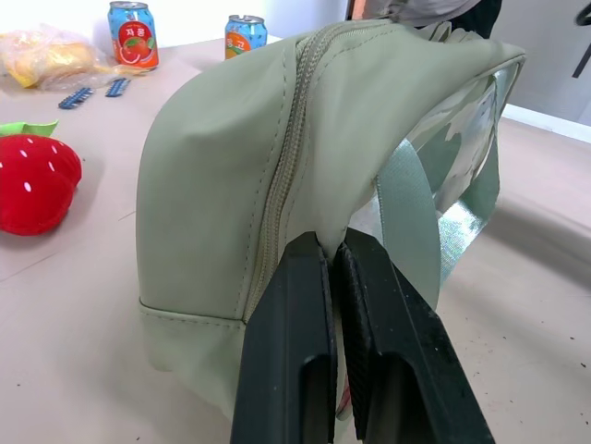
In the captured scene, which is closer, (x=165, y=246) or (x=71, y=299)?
(x=165, y=246)

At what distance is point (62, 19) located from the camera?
1.719 ft

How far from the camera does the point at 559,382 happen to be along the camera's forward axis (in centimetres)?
21.4

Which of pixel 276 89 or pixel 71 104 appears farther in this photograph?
pixel 71 104

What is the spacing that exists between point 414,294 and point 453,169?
134 millimetres

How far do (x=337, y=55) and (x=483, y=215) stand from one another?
0.550 ft

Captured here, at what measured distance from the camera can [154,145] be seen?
4.26 inches

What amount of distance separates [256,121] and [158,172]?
0.034 m

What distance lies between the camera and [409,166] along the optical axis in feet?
0.375

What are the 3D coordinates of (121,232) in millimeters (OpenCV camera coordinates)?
(-132, 7, 271)

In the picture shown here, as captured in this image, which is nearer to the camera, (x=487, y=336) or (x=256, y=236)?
(x=256, y=236)

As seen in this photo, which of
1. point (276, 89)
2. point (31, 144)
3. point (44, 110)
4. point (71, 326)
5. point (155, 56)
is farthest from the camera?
point (155, 56)

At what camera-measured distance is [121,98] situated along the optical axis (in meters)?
0.470

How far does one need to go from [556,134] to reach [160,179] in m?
0.647

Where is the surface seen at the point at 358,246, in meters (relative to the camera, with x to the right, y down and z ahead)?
(0.014, 0.005, 0.085)

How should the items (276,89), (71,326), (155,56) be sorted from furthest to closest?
(155,56)
(71,326)
(276,89)

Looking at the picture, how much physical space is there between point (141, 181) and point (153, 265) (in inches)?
1.12

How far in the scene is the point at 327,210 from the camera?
0.095 m

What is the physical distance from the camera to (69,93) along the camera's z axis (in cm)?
46.1

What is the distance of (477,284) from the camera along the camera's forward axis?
0.272 m

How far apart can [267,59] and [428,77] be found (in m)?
0.049

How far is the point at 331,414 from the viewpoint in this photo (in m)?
0.065

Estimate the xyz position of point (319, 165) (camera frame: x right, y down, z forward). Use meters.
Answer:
(0.006, -0.015, 0.097)
